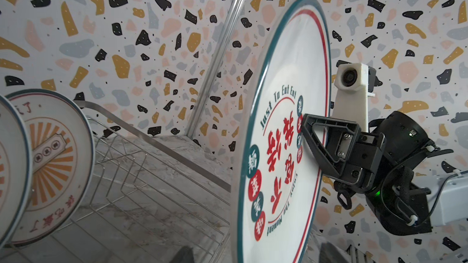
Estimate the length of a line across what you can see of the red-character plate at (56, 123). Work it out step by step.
Physical size ≈ 15.9 cm
Edge pixels: (49, 90), (53, 229)
Size in the image = √((53 - 49)² + (229 - 90)²) = 139 px
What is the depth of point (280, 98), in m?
0.144
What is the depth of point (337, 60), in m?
0.697
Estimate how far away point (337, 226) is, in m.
0.703
